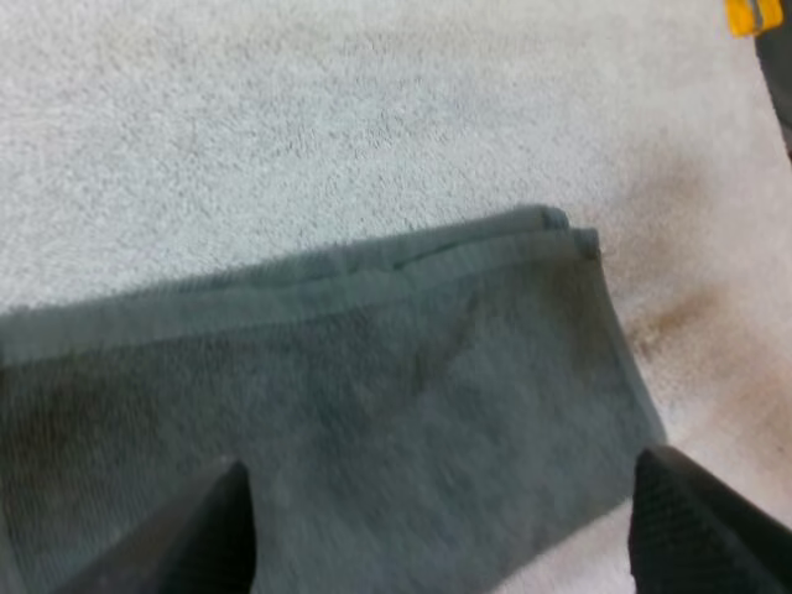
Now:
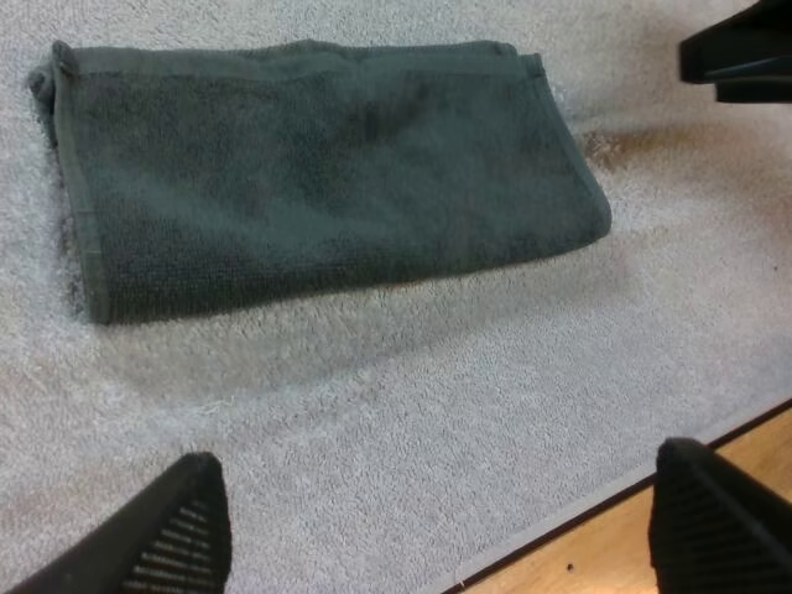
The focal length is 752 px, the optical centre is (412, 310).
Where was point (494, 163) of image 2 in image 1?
[546, 389]
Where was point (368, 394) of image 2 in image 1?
out of view
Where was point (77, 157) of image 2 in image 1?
[7, 536]
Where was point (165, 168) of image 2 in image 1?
[145, 514]
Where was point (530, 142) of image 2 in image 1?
[581, 350]
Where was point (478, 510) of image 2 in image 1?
out of view
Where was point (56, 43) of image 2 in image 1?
out of view
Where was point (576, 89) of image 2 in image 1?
[616, 254]
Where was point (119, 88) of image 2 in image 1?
[70, 385]
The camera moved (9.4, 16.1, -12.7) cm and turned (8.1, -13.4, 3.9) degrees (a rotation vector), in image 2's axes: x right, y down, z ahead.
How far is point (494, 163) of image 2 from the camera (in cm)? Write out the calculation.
Match in image 1: (546, 389)
Lens distortion: small
Corrected for the turn = (546, 389) rotated by (-8.1, 13.4, -3.9) degrees = (755, 493)
Parallax in y = 493 - 163 = 330 px
Pixels from centre = 493 - 310 = 183 px
Depth = (focal length · move down - pixels from centre · move ahead) / parallax = (752 · 16.1 - 183 · (-12.7)) / 330 = (12107.2 - (-2324.1)) / 330 = 14431.3 / 330 = 43.7 cm
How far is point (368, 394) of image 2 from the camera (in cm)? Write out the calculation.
Match in image 1: out of view, so can't triangulate
Depth by eye ≈ 36.3 cm
